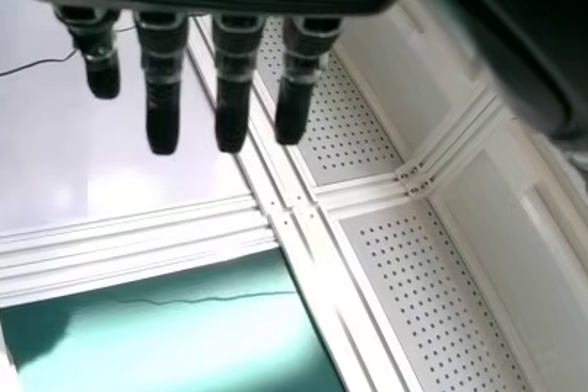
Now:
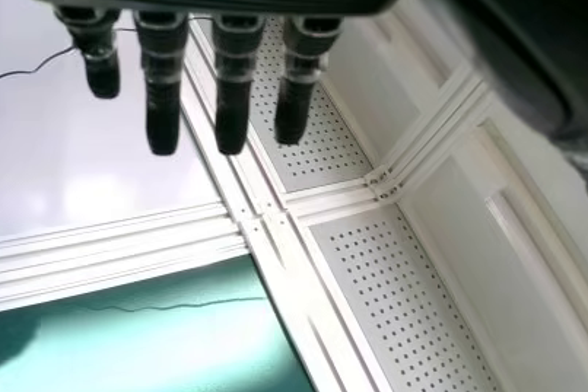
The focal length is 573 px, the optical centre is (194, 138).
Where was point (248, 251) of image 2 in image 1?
[278, 244]
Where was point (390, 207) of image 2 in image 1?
[420, 202]
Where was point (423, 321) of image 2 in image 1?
[453, 317]
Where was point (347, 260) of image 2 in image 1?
[378, 254]
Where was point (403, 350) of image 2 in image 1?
[432, 347]
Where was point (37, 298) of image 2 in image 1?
[64, 289]
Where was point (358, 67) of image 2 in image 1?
[389, 60]
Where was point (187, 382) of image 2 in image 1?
[215, 376]
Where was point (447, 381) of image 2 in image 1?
[476, 379]
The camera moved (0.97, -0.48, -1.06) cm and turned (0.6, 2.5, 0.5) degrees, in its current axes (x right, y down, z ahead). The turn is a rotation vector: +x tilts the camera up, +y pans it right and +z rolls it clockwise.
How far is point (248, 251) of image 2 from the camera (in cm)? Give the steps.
Match in image 1: (278, 244)
Lens distortion: small
Corrected for the turn = (278, 244) rotated by (-0.6, -2.5, -0.5) degrees = (254, 249)
Shift in x = 254 − 248 = 6 px, too small to triangulate
Estimated depth ≈ 92.4 cm
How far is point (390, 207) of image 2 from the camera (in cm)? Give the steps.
Match in image 1: (420, 202)
Lens distortion: too large to triangulate
Estimated depth ≈ 107.6 cm
